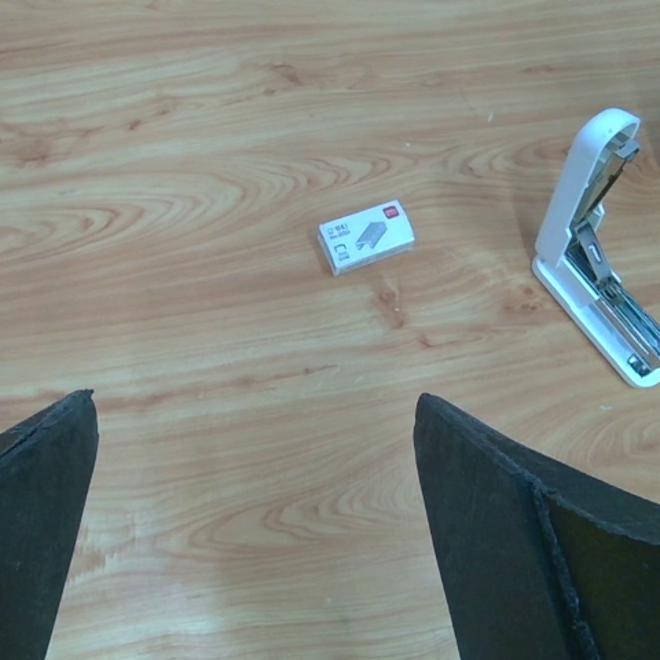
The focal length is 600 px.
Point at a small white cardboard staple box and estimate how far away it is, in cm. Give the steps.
Position in the image: (363, 237)
Endpoints: (324, 251), (408, 221)
Span in the image = sqrt((408 - 324)^2 + (251 - 221)^2) = 89 px
Real span: about 5.6 cm
Depth = focal length * real span / span in the image = 600 * 5.6 / 89 = 37.8 cm
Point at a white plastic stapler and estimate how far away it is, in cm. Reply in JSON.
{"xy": [578, 278], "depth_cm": 35.8}
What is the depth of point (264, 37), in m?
0.426
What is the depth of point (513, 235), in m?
0.392
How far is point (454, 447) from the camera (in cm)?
11.9
